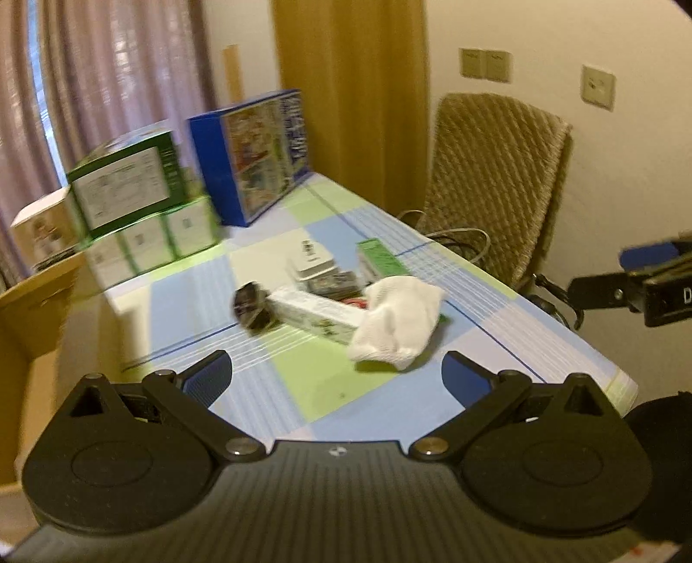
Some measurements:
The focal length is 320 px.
Question: From this vantage point, how far off is the blue box at <251, 147>, in m? Leave out the unit.
Answer: 0.564

Question: How wide is the cloth at <395, 333> from the gripper's point of view, in m? Leave out the unit.
Answer: 0.069

